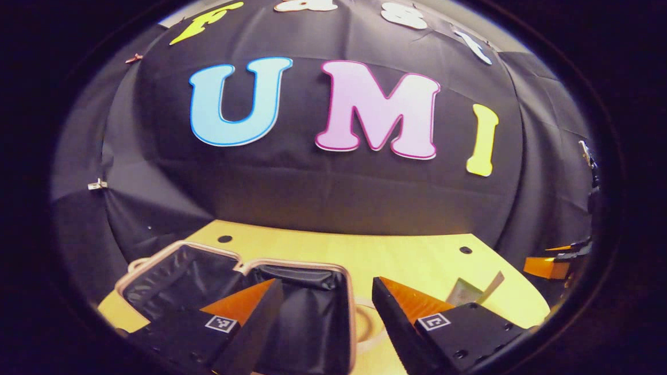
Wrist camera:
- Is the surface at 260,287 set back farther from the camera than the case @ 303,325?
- No.
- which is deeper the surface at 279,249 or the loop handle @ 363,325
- The surface at 279,249.
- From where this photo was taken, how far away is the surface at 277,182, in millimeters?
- 533 millimeters.
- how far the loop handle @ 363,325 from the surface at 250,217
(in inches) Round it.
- 21 inches.
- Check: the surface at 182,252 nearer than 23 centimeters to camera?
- No.
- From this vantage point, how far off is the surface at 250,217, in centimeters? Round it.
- 60 centimeters.
